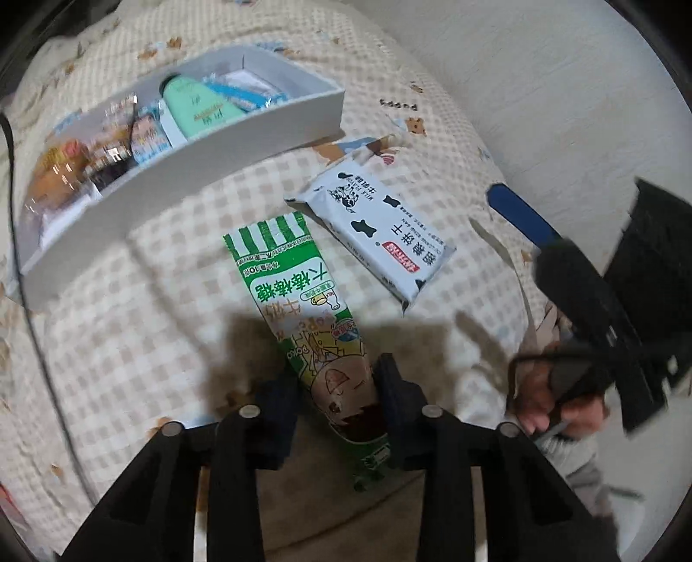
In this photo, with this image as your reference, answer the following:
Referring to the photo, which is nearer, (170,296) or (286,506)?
(286,506)

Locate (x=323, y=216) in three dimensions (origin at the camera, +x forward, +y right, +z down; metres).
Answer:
(0.136, -0.008, -0.041)

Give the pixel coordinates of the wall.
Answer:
(562, 87)

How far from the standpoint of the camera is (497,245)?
0.186m

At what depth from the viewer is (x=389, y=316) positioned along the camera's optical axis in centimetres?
13.4

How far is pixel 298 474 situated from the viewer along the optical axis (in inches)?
3.80

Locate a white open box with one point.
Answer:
[242, 126]

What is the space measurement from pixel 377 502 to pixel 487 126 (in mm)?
748

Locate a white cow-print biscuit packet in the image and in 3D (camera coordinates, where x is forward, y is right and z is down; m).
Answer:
(376, 234), at (0.136, 0.020, -0.032)

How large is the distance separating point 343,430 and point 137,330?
0.105 m

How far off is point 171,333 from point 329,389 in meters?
0.075

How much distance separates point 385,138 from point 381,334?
0.148 meters

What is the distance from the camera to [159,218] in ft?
0.417

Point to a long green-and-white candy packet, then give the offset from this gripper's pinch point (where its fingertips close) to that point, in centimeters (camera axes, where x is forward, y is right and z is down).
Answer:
(299, 303), offset (-1.7, -1.7, -3.1)

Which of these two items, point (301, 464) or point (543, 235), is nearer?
point (301, 464)

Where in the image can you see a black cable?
(39,346)

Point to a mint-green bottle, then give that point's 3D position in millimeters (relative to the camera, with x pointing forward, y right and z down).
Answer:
(195, 106), at (149, -115, -151)

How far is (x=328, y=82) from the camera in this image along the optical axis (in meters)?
0.139

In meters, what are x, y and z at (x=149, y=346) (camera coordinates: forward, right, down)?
(0.098, -0.087, 0.024)

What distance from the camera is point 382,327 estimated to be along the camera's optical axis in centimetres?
13.1

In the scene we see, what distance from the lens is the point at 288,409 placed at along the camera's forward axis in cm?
8.1

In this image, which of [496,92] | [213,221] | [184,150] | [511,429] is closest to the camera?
[511,429]

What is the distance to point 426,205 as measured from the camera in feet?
0.549
